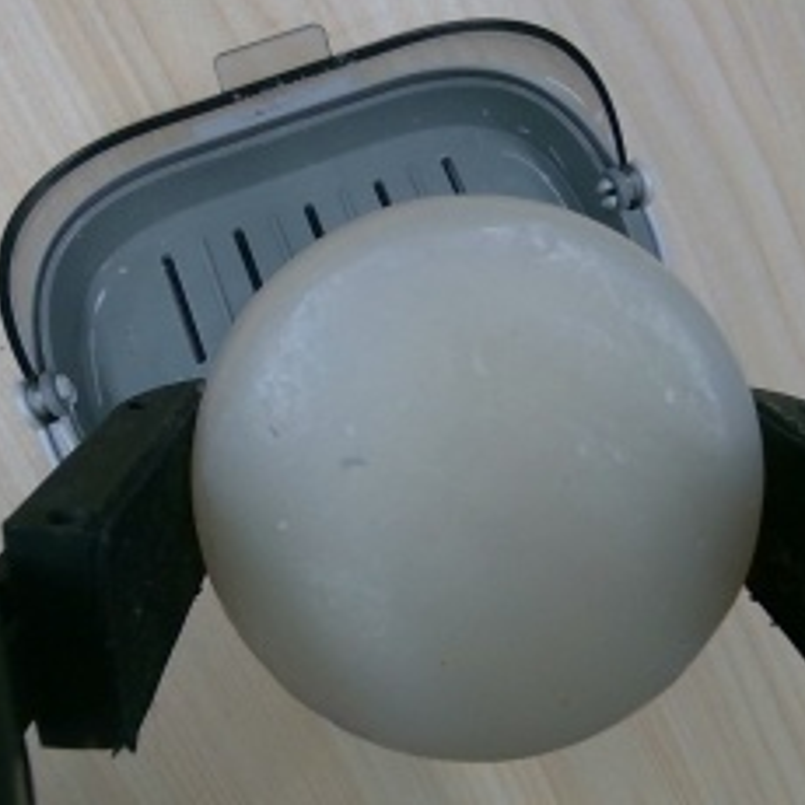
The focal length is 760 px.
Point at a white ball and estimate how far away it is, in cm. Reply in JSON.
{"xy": [477, 467], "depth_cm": 7.7}
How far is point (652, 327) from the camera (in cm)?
7.7
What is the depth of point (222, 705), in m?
0.20
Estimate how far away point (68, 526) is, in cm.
6.5
